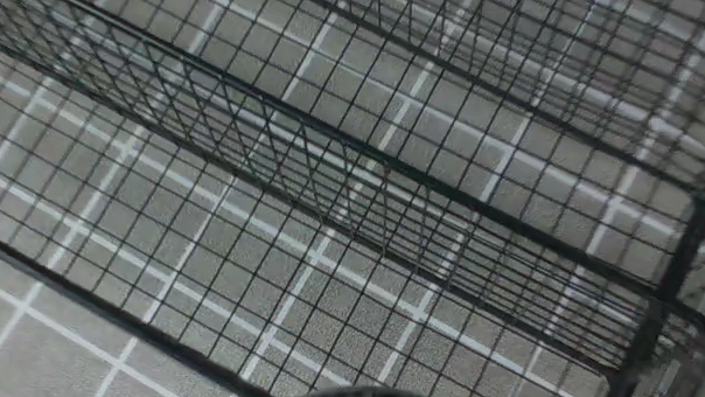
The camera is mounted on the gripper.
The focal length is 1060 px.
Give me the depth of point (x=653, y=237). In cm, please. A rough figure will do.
44 centimeters.
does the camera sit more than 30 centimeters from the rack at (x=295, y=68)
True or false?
true
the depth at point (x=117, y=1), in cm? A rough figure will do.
Its depth is about 48 centimeters.
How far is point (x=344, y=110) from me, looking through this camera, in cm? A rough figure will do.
About 46 centimeters.
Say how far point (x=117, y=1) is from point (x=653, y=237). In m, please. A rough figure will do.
About 0.25 meters, straight-line.
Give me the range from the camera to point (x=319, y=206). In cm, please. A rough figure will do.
It's 45 centimeters away.
